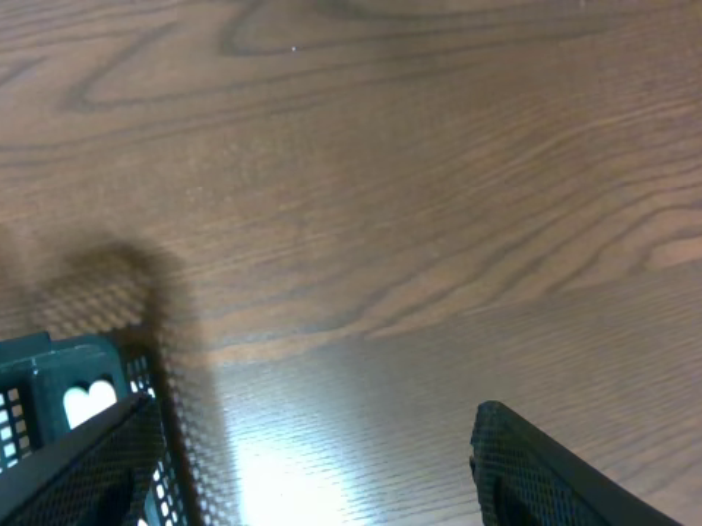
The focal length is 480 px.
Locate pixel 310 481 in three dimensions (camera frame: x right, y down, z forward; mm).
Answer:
(-32, 172, 371)

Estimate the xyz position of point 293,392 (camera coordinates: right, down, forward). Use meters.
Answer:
(-0.046, 0.102, 0.373)

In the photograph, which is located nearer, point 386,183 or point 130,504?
point 130,504

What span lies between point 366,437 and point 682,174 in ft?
1.050

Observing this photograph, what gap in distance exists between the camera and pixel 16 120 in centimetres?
37.3

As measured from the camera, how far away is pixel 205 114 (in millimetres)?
378

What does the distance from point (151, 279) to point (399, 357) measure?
0.208 metres

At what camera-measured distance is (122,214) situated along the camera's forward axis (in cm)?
37.3

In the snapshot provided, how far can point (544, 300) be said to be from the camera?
381 millimetres

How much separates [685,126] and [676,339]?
0.545 feet

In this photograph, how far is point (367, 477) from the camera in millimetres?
373

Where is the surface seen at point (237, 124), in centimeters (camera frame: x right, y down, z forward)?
(-9.2, -11.2, 37.8)

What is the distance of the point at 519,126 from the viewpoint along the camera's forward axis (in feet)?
1.262

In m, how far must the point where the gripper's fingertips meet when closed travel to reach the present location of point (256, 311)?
0.288

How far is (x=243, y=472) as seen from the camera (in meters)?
0.370

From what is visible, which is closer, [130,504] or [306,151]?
[130,504]

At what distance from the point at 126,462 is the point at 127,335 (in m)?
0.315

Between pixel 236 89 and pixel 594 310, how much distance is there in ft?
1.092

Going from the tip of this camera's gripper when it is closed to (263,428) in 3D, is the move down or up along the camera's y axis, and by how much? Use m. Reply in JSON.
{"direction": "down", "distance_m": 0.097}

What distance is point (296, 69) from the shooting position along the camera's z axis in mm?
381

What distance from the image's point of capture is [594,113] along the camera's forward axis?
0.387 m

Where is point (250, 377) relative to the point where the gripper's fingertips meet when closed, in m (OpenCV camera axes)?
(-0.072, 0.057, 0.278)

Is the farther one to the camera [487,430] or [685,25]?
[685,25]

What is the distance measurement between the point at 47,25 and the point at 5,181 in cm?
13.7

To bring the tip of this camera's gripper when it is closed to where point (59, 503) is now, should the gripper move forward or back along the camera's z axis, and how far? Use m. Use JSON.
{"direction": "back", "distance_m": 0.029}
